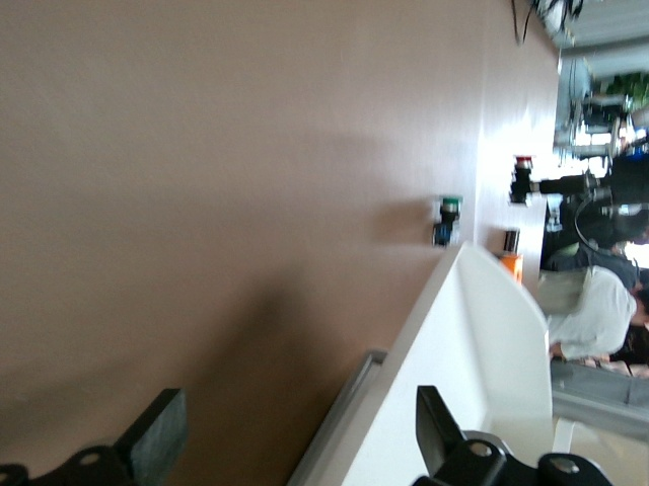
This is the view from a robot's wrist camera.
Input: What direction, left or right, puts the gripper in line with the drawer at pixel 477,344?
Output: right
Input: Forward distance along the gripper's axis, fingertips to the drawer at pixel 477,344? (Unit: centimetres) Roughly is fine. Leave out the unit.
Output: 20
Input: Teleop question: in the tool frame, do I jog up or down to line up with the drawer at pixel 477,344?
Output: down
